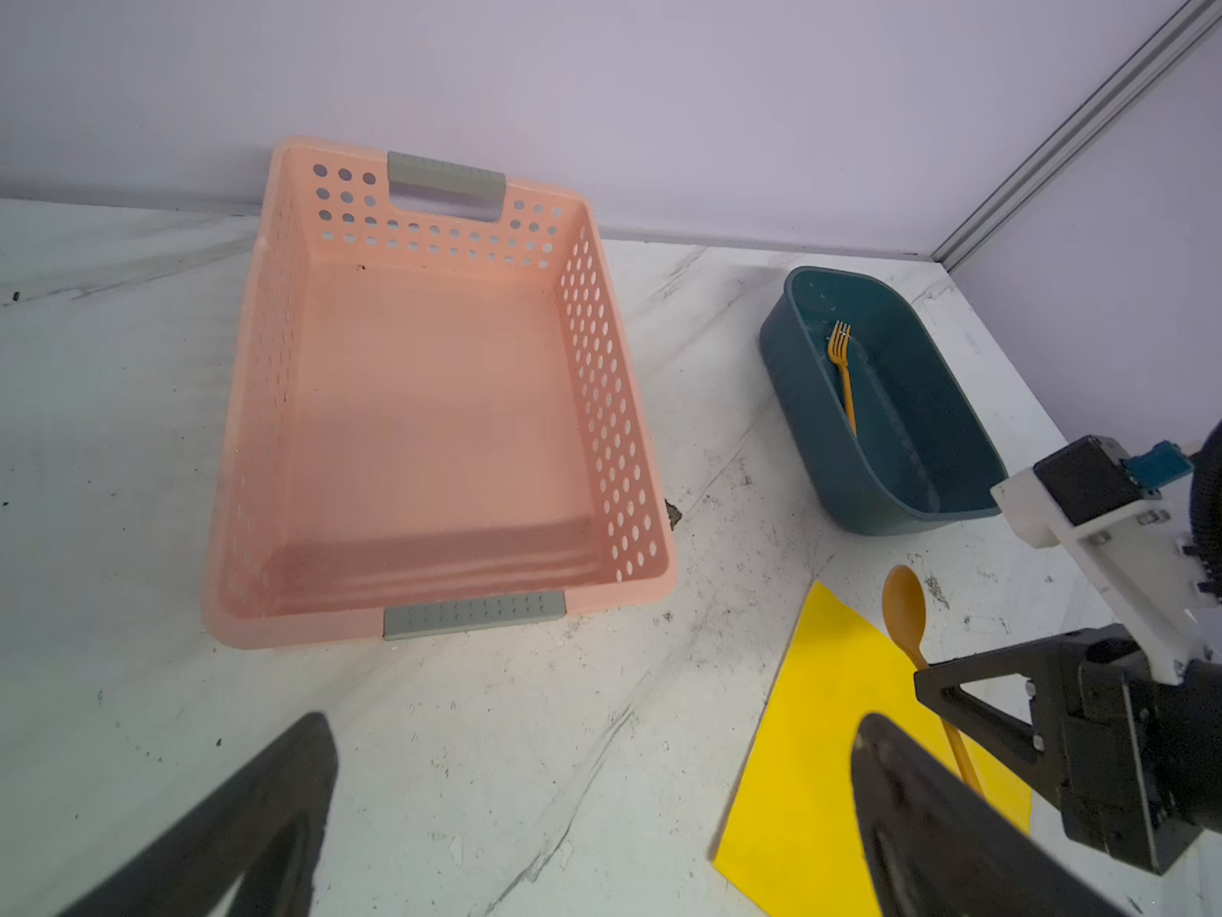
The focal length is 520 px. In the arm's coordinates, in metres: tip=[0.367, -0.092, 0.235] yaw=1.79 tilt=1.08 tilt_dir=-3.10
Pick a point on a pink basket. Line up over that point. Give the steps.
Pink basket: at (437, 488)
Going straight down, the gripper lands at: (465, 798)
Error right in the picture ≈ -0.039 m
Error up in the picture ≈ 0.159 m
Picture right, in the arm's axes = (cos(yaw), sin(yaw)) = (cos(1.79), sin(1.79)) = (-0.217, 0.976)
Picture up, in the arm's axes = (-sin(yaw), cos(yaw)) = (-0.976, -0.217)
Move = error right × picture right + error up × picture up = -0.039 × (-0.217, 0.976) + 0.159 × (-0.976, -0.217) = (-0.147, -0.073) m
New position = tip + move = (0.367, -0.092) + (-0.147, -0.073) = (0.220, -0.165) m
Distance to move = √((-0.147)² + (-0.073)²) = 0.164 m
Lined up already (within 0.02 m)? 0.164 ≥ 0.02, so no
